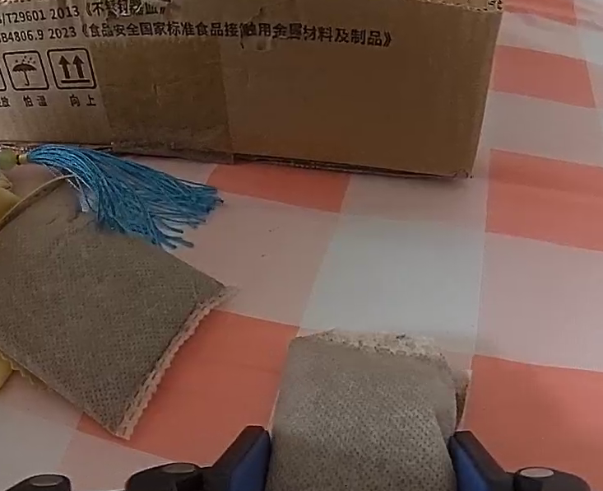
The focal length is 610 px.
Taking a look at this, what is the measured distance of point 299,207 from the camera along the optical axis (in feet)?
0.790

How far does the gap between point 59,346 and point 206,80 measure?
4.51 inches

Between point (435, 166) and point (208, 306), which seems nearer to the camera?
point (208, 306)

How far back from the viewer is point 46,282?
182mm

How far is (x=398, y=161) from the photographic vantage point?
240mm

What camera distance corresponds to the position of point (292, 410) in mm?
137

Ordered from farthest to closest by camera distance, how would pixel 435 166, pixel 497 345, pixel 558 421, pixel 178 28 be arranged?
1. pixel 435 166
2. pixel 178 28
3. pixel 497 345
4. pixel 558 421

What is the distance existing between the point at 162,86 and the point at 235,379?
122mm

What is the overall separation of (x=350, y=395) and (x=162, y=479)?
59 millimetres

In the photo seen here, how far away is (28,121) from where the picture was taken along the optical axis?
26.1 centimetres

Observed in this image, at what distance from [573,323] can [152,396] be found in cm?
14.0

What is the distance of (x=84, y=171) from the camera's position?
226 mm

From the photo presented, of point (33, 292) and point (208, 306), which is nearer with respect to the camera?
point (33, 292)

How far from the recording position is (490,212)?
0.764 ft

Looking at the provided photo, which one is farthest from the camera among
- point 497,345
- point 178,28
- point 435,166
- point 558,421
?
point 435,166

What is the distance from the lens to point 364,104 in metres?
0.224

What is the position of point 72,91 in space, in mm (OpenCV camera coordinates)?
(-98, -67, 245)

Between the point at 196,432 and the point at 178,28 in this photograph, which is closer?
the point at 196,432

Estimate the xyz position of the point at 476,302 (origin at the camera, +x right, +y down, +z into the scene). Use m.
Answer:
(0.059, 0.019, 0.202)

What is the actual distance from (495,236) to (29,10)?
206mm

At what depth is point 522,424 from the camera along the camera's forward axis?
0.545ft

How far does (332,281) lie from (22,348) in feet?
0.349

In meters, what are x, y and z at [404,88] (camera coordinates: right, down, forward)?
(0.036, -0.057, 0.216)
